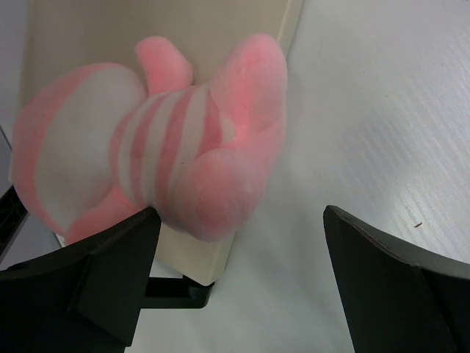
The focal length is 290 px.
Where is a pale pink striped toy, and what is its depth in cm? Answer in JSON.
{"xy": [106, 148], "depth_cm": 15.6}
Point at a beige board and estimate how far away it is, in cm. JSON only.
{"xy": [72, 33], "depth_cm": 24.1}
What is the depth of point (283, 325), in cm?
22.4
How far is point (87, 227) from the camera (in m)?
0.144
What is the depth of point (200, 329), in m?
0.254
